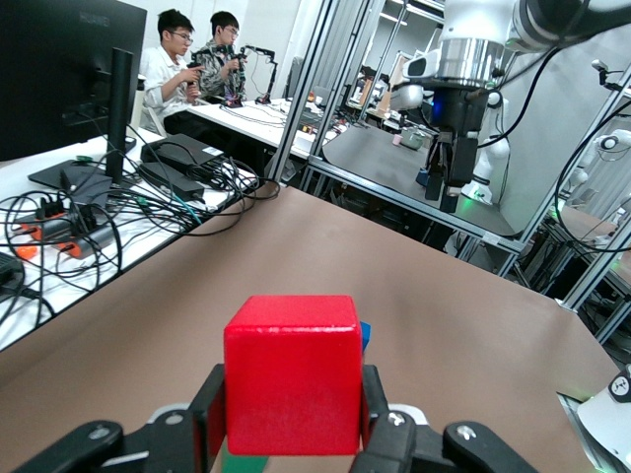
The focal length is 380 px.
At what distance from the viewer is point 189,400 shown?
1.729 feet

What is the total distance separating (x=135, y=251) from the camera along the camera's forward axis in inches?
30.34

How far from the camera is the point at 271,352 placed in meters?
0.137

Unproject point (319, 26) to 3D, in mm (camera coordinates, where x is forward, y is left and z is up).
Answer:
(1240, -4, 702)

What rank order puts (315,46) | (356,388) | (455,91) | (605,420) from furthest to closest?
(315,46), (605,420), (455,91), (356,388)

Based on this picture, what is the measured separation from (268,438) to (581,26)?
0.564 m

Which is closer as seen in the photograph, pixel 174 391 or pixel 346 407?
pixel 346 407

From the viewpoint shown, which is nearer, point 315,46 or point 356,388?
point 356,388

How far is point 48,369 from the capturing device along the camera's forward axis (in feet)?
1.618

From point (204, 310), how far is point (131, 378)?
18.9cm

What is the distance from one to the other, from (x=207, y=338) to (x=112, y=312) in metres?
0.155

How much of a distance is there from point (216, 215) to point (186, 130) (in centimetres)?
144.5

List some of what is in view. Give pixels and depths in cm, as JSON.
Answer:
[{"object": "red block", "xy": [292, 386], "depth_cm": 13.8}]

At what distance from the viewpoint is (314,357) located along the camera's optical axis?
138 millimetres

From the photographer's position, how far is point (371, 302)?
939 mm

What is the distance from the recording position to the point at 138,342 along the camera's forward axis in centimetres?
58.0

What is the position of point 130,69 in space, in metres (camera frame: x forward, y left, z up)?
(0.867, 0.430, 0.393)

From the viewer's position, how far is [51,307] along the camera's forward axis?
57.4 centimetres
